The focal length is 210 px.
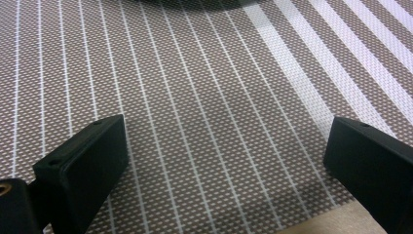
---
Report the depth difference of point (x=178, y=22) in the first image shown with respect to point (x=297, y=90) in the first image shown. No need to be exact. 21 mm
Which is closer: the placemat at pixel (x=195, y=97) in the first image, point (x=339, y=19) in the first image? the placemat at pixel (x=195, y=97) in the first image
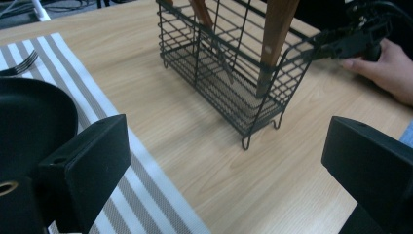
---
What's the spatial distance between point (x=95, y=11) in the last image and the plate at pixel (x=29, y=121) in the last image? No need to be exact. 320 mm
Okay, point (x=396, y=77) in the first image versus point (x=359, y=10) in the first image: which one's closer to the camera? point (x=396, y=77) in the first image
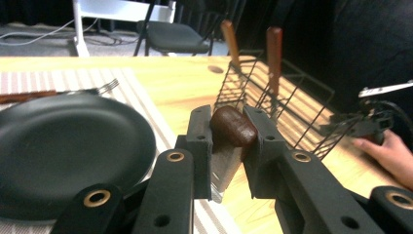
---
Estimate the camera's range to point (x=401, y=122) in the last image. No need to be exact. 1045 mm
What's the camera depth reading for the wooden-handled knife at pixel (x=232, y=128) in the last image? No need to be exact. 83 mm
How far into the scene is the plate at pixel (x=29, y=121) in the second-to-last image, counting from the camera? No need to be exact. 263 mm
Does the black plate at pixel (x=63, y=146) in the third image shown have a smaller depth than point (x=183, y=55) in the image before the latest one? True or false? true
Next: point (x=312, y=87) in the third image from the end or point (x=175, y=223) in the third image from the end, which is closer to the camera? point (x=175, y=223) in the third image from the end
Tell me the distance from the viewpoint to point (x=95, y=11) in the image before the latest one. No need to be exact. 470 mm
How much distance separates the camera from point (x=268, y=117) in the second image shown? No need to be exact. 276 mm
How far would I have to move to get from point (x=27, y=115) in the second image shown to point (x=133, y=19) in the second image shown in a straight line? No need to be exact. 294 mm
